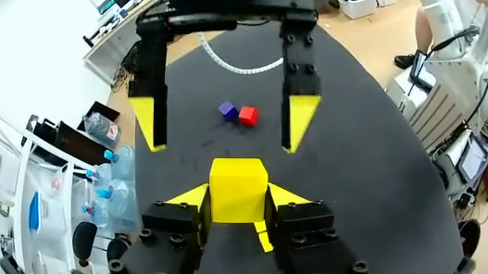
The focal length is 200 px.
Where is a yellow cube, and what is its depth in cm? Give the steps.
Location: (239, 180)
Edge pixels: (210, 190), (266, 190)
Size in the image = 266 - 210 = 56 px
Physical size ≈ 3.0 cm
Depth = focal length * physical size / size in the image = 200 * 3.0 / 56 = 10.7 cm
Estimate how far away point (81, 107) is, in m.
1.855
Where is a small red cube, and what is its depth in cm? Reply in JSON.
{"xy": [249, 113], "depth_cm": 42.2}
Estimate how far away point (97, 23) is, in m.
2.323
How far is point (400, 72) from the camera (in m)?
1.050
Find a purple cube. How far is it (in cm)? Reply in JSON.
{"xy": [229, 110], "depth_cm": 44.9}
